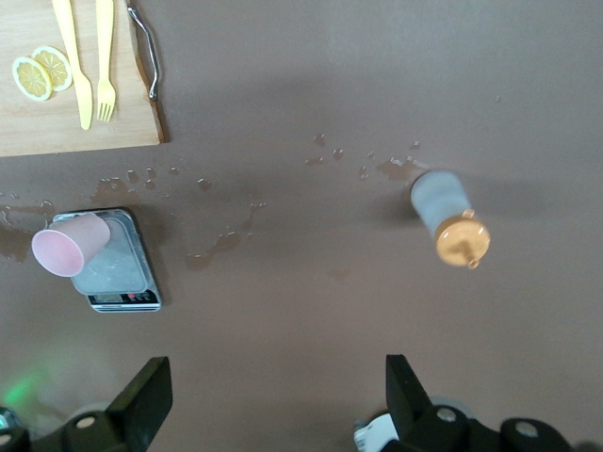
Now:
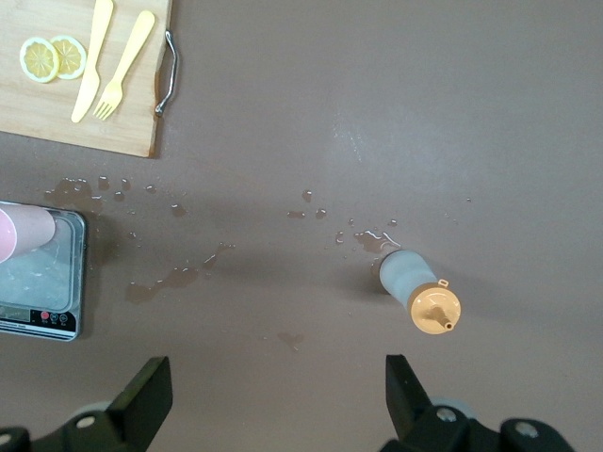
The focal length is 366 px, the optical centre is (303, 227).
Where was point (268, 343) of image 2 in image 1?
[320, 281]
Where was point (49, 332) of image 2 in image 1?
[140, 307]
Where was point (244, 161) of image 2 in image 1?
[249, 121]
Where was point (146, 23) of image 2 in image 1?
[106, 6]
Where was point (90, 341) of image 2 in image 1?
[173, 306]
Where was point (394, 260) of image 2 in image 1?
[422, 185]
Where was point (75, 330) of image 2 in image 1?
[158, 301]
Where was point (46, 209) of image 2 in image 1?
[96, 213]
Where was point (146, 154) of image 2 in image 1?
[157, 142]
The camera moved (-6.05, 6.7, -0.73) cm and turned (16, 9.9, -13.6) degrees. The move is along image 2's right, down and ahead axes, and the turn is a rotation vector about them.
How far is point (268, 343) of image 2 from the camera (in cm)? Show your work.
In image 1: (320, 281)
Lens distortion: small
With the camera's turn undone = (320, 281) rotated by (-16, -9.9, 13.6) degrees = (228, 388)
Parallax in y = 388 - 343 = 45 px
Pixels from centre = 388 - 227 = 161 px
Depth = (focal length · move down - pixels from centre · move ahead) / parallax = (366 · 6.7 - 161 · (-0.73)) / 45 = (2452.2 - (-117.53)) / 45 = 2569.73 / 45 = 57.1 cm
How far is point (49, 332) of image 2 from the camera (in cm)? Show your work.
In image 1: (140, 307)
Lens distortion: small
With the camera's turn undone = (140, 307) rotated by (-16, -9.9, 13.6) degrees = (4, 379)
Parallax in y = 379 - 332 = 47 px
Pixels from centre = 379 - 227 = 152 px
Depth = (focal length · move down - pixels from centre · move ahead) / parallax = (366 · 6.7 - 152 · (-0.73)) / 47 = (2452.2 - (-110.96)) / 47 = 2563.16 / 47 = 54.5 cm
